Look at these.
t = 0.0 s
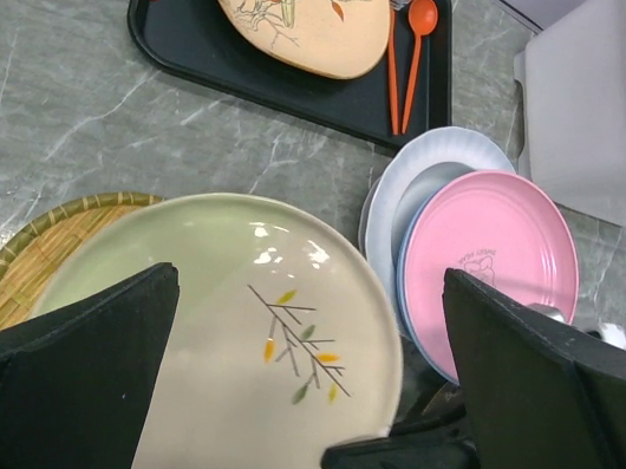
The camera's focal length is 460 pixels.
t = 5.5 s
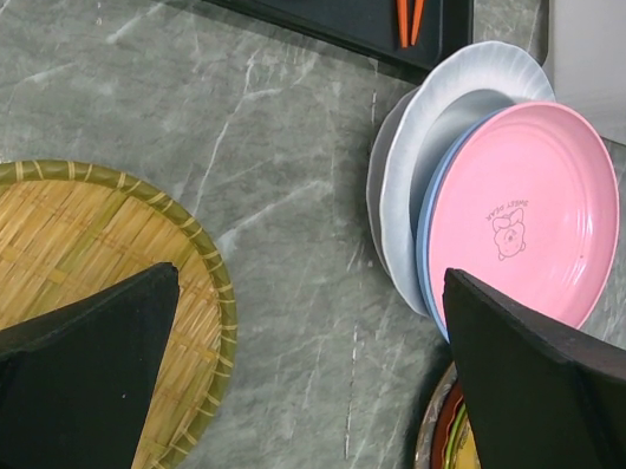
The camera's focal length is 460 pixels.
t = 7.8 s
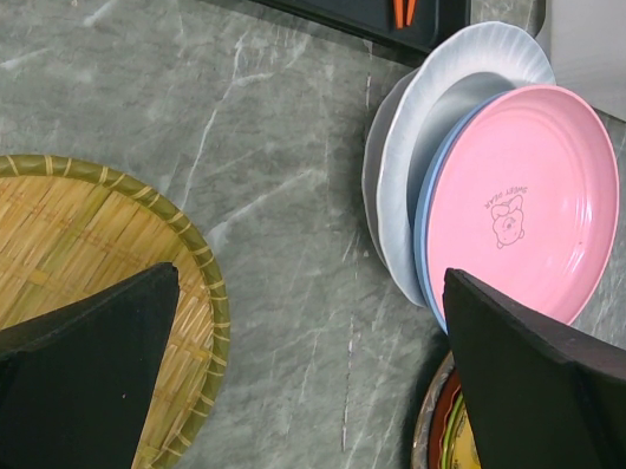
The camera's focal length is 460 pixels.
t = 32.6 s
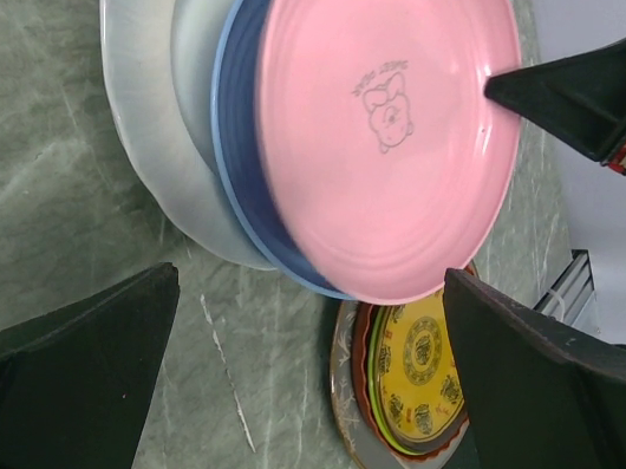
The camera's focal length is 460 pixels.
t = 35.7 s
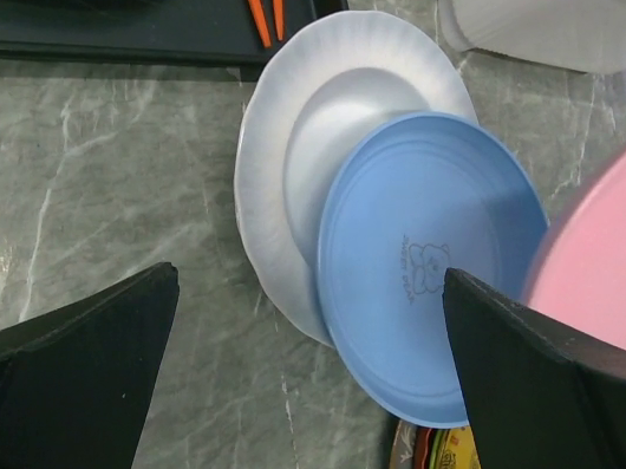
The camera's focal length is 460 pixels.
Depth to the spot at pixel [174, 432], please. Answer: 0.266 metres
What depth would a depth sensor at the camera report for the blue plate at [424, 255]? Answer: 0.309 metres
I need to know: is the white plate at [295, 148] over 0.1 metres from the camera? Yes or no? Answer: Yes
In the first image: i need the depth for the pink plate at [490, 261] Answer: 0.441 metres
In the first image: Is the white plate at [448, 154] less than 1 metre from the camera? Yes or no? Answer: Yes
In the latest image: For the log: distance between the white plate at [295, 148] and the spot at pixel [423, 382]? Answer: 0.166 metres
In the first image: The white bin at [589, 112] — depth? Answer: 0.507 metres
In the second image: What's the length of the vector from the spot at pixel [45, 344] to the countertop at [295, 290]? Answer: 0.240 metres
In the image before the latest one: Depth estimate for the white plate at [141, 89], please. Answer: 0.179 metres
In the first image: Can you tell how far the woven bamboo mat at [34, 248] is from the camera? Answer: 0.299 metres
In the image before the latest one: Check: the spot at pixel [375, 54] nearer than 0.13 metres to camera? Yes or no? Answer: No
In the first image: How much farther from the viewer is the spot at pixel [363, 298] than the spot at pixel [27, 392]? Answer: 0.218 metres
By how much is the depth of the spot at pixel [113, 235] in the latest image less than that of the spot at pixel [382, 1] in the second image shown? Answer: 0.098 metres
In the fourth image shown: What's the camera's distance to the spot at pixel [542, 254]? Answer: 0.616 metres
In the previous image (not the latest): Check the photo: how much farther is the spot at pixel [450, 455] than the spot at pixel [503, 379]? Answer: 0.298 metres
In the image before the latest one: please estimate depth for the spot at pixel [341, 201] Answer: 0.242 metres
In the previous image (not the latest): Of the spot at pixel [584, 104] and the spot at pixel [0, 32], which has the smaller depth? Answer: The spot at pixel [0, 32]
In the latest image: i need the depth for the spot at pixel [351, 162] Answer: 0.267 metres
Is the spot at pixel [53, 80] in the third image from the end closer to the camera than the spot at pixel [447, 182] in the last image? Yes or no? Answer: Yes
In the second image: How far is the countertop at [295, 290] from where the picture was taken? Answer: 0.321 metres
